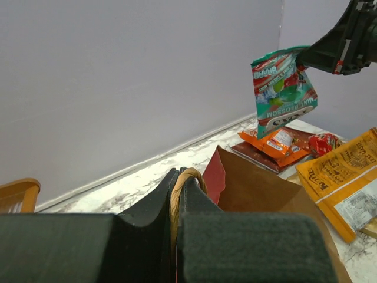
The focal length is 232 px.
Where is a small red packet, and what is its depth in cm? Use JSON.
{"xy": [323, 143], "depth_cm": 57.6}
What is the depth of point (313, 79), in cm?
80.8
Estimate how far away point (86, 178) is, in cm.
65.8
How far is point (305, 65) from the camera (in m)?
0.401
